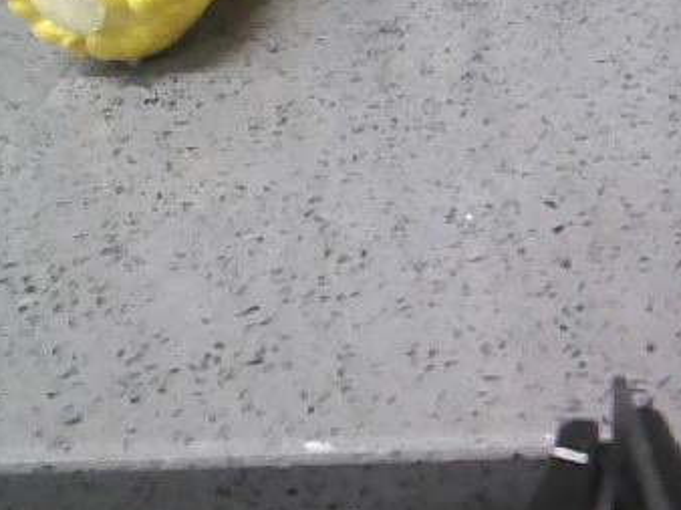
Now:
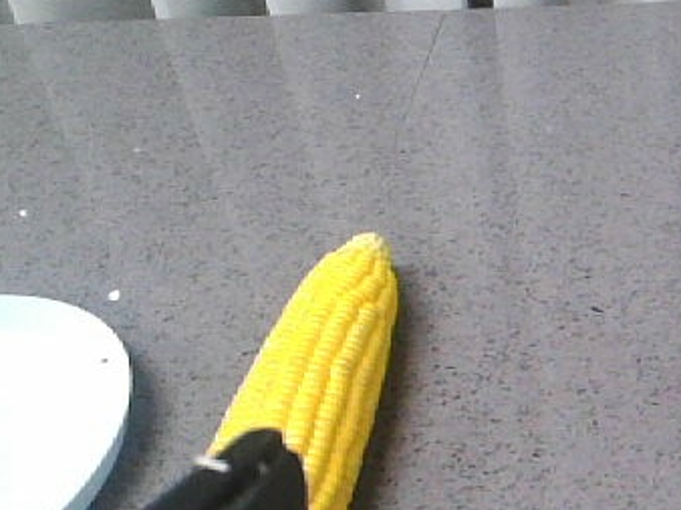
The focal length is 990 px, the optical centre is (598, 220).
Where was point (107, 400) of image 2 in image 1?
out of view
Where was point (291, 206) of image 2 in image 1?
out of view
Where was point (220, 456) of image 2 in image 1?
on the gripper
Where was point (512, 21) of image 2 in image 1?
out of view
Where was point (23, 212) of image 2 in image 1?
out of view
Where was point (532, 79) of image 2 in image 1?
out of view
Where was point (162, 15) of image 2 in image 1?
out of view
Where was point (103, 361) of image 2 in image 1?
out of view
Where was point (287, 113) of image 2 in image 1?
out of view
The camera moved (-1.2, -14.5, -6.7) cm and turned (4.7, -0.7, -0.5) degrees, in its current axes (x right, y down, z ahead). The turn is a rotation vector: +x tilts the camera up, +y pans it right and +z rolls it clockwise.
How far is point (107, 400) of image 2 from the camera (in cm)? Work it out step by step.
Same point in image 1: out of view, so can't triangulate
Depth ≈ 40.1 cm
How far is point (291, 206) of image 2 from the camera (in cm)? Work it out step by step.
Same point in image 1: out of view, so can't triangulate
Depth ≈ 53.7 cm
